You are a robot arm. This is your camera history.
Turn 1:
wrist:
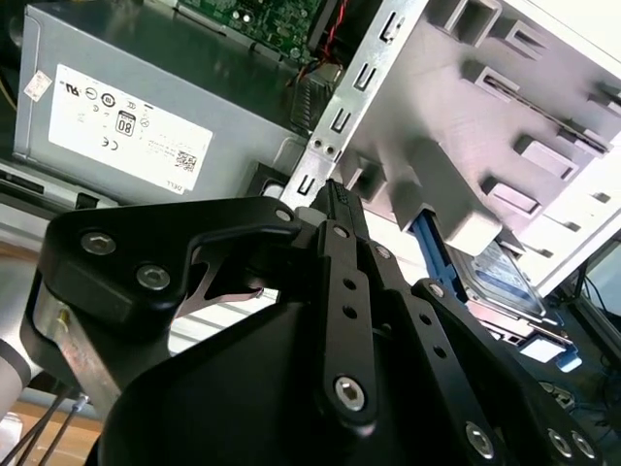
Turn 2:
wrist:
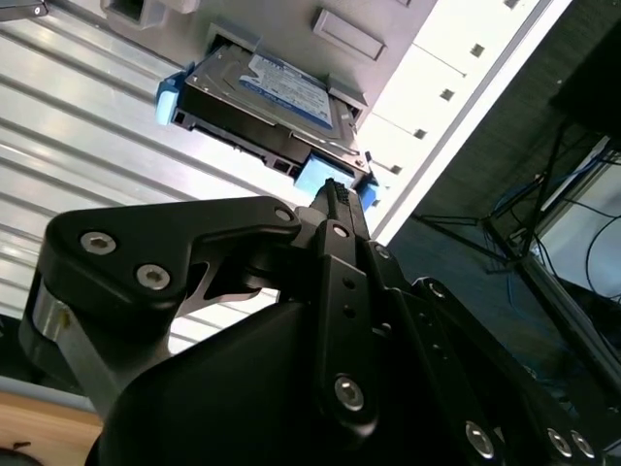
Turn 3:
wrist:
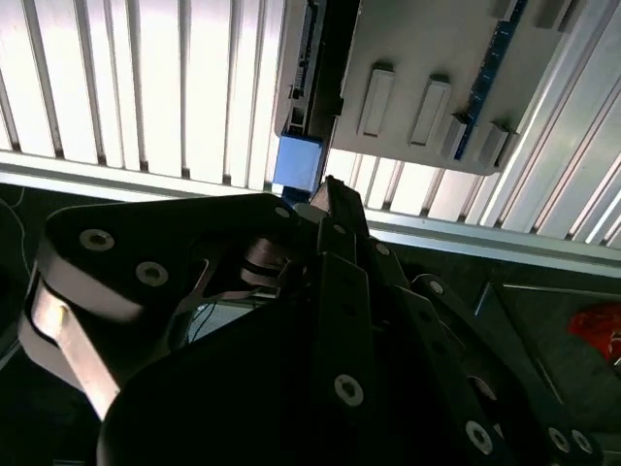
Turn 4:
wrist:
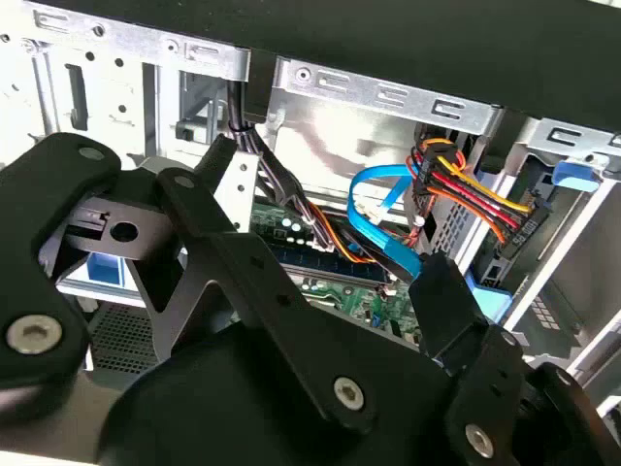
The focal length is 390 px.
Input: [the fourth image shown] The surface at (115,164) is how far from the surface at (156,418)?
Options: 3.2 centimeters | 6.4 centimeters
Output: 6.4 centimeters
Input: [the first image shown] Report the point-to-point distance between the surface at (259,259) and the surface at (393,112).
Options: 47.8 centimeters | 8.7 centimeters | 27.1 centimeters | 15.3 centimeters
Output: 27.1 centimeters
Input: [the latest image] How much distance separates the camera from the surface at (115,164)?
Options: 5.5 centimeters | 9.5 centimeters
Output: 9.5 centimeters
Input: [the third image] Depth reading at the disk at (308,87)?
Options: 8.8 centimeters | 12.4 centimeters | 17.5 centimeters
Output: 17.5 centimeters
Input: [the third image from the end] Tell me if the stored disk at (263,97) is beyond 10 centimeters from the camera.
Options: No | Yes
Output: Yes
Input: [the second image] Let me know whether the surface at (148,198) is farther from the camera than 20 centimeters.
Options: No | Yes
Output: Yes
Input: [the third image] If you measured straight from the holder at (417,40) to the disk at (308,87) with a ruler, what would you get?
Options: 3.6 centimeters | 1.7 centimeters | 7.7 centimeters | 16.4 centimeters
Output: 16.4 centimeters
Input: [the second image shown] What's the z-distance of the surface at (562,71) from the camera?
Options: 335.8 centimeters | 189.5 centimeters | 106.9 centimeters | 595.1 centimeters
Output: 106.9 centimeters
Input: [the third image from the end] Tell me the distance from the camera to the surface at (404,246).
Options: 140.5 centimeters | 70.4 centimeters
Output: 140.5 centimeters
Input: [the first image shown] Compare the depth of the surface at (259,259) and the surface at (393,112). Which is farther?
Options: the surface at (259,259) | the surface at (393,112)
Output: the surface at (393,112)
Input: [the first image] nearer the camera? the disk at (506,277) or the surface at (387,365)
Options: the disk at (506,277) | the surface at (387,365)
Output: the surface at (387,365)
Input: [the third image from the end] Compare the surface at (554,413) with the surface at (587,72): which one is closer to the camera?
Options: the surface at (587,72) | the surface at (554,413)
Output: the surface at (554,413)
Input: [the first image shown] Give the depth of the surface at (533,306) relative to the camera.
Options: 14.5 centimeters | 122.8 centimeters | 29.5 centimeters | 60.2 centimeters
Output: 29.5 centimeters
